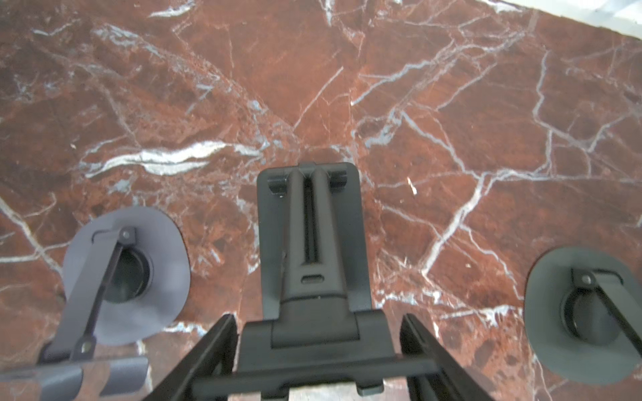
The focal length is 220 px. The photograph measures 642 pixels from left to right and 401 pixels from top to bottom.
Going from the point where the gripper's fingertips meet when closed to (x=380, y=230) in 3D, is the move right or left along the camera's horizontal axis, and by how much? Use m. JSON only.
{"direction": "right", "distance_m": 0.043}

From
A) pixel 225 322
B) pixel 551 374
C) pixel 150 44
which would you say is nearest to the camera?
pixel 225 322

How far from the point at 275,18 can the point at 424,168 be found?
0.516 feet

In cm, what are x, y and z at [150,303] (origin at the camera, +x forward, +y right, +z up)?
(15.0, -11.3, -6.5)

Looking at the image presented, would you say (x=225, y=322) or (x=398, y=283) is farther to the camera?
(x=398, y=283)

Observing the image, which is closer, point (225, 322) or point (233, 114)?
point (225, 322)

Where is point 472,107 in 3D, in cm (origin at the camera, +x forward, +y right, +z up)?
(16.9, 11.5, 6.5)

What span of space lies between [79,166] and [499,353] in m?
0.316

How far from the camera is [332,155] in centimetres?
16.4

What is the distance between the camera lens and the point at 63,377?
119mm

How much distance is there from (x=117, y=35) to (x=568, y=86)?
1.139 feet

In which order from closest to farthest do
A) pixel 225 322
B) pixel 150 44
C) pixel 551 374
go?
1. pixel 225 322
2. pixel 551 374
3. pixel 150 44

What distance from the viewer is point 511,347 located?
151 millimetres

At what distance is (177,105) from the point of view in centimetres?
16.7

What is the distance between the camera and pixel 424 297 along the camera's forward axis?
0.505ft

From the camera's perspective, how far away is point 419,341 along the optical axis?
0.074 m

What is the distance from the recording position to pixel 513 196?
0.532 feet

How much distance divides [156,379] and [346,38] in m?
0.261

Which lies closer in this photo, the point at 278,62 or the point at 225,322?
the point at 225,322

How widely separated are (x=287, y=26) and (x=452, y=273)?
21.0cm

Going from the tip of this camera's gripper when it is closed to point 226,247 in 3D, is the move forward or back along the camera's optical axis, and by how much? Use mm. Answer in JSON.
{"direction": "forward", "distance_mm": 62}

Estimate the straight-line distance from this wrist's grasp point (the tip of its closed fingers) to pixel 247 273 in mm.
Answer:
77

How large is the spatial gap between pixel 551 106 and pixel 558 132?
2.0 centimetres

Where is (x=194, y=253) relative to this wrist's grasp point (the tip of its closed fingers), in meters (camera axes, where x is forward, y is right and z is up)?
(0.061, -0.086, 0.016)

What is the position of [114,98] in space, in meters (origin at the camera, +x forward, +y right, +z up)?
(0.167, -0.153, 0.071)

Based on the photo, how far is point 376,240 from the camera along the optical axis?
15.8cm

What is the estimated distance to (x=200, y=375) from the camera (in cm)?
6.4
